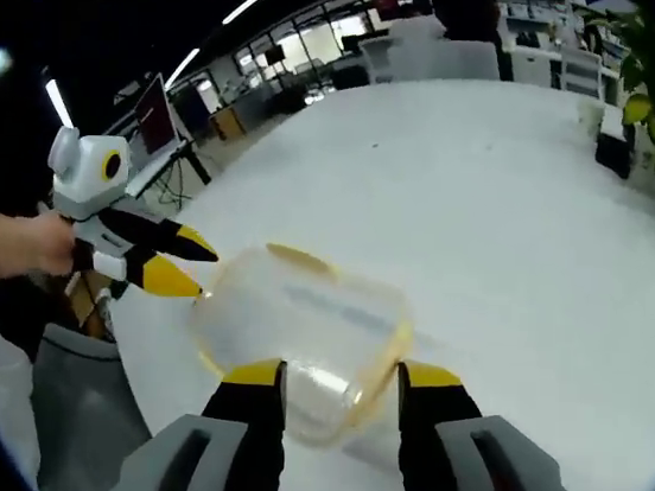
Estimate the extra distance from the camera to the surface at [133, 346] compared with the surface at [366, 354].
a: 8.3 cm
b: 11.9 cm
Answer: b: 11.9 cm
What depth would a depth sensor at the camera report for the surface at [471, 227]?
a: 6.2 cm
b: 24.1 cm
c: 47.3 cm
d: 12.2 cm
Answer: b: 24.1 cm
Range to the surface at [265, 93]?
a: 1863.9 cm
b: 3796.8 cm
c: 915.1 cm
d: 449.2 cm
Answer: d: 449.2 cm
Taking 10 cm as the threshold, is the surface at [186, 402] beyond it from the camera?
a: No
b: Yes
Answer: b: Yes
